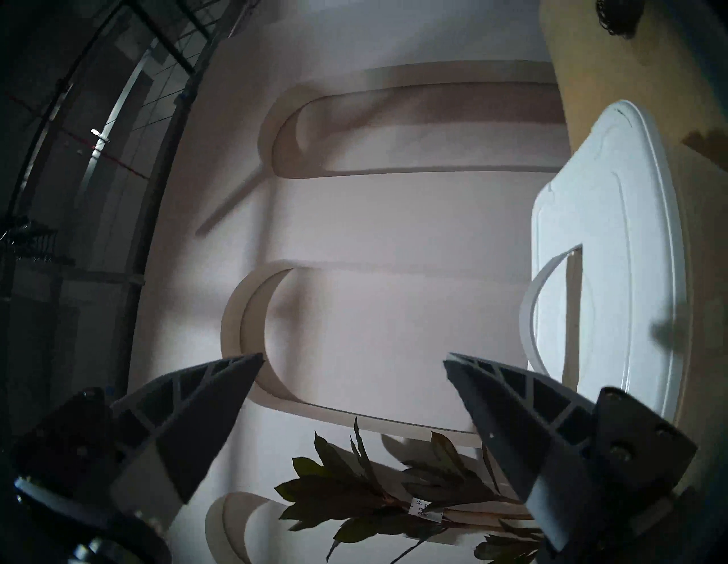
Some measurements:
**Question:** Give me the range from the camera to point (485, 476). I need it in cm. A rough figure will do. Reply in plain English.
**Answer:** Seen from the camera, point (485, 476) lies at a depth of 106 cm.

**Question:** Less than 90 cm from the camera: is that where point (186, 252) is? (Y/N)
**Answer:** N

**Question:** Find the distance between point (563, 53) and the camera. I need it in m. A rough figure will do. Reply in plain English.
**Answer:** In this image, the depth of point (563, 53) is roughly 0.46 m.

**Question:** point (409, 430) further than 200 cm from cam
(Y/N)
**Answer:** N

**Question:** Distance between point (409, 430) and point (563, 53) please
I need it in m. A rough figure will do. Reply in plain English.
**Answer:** The vector from point (409, 430) to point (563, 53) has a length of 1.48 m.

